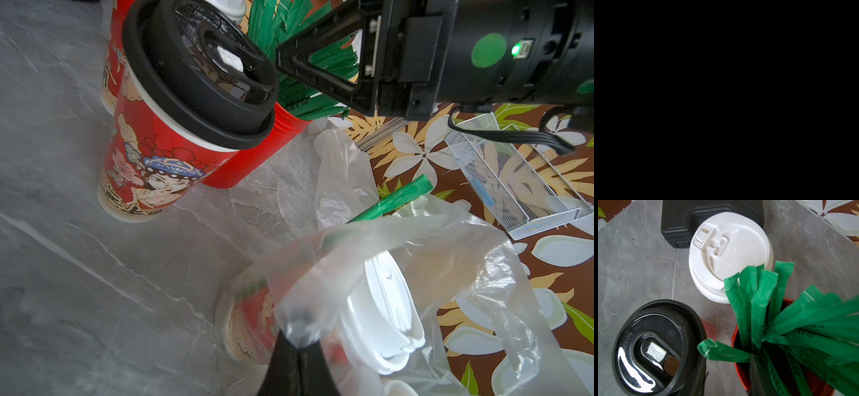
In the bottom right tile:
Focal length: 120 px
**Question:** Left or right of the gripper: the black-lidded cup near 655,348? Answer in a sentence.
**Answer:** The lateral correction needed for the black-lidded cup near 655,348 is to the left.

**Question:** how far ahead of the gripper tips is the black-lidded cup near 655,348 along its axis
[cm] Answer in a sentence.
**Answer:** Ignoring sideways offset, the black-lidded cup near 655,348 is ahead of the fingertips along the approach axis by 1.4 cm.

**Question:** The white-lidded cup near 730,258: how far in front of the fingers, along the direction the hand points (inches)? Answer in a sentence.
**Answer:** The approach-axis offset between the TCP and the white-lidded cup near 730,258 is 2.3 in.

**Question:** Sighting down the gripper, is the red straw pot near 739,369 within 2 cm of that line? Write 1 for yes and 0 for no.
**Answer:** 0

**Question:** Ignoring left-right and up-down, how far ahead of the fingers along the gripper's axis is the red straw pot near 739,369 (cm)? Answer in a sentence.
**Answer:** The approach depth from the fingertips to the red straw pot near 739,369 is about 1.9 cm.

